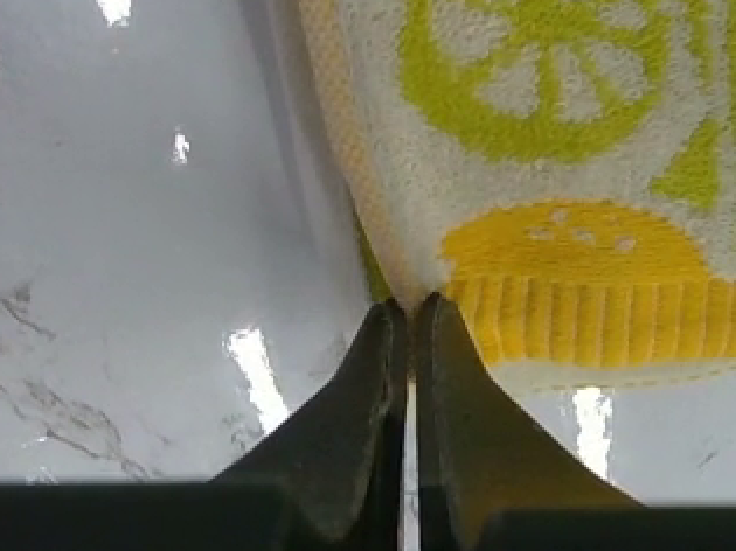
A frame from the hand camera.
1. What is the depth value of point (699,293) (centimetres)? A rough figure will do.
15 cm, roughly.
2. I need to know if point (24,229) is closer than 7 cm to the camera. Reply YES or NO.
NO.
3. For this image, determine the depth of point (557,468). [centimetres] A rough figure will do.
8 cm from the camera.
4. Between point (216,134) and point (92,349), which is further from where the shot was taken?
Point (92,349) sits farther back.
5. Would point (117,330) be more than 10 cm from the camera in this shot? Reply YES or NO.
YES.
6. What's the depth to point (337,248) (centimetres)? A rough figure will do.
Somewhere near 15 cm.
7. Now find how far point (216,134) is from point (557,468). [centimetres] A rough figure will do.
My estimate is 8 cm.
8. How far are point (92,349) and point (699,293) from each other (centimetres)? A rough figure will do.
About 10 cm apart.
